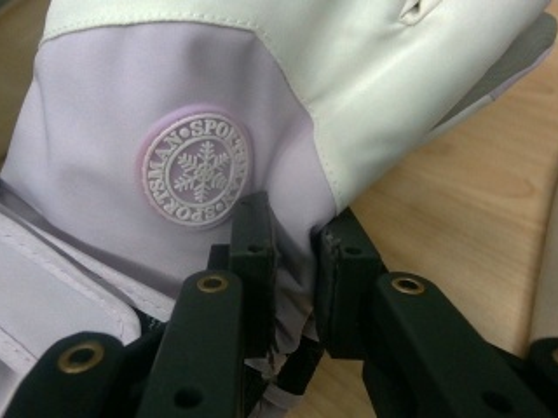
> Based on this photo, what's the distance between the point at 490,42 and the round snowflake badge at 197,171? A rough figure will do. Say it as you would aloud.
Seven centimetres.
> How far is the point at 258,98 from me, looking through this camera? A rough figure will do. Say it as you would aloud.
Nine centimetres.
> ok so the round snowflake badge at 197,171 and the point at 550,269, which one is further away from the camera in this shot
The point at 550,269.
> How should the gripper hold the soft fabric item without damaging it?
Pinch a fold of the fabric firmly but gently, and avoid pulling hard on the seams.
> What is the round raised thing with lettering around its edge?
It is a logo badge with a snowflake in the middle.
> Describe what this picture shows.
A black two-jaw gripper is pinching a pale lilac and off-white padded fabric item, which looks like a winter glove, above a light wood-grain surface.
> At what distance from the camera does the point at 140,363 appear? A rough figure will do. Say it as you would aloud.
Six centimetres.
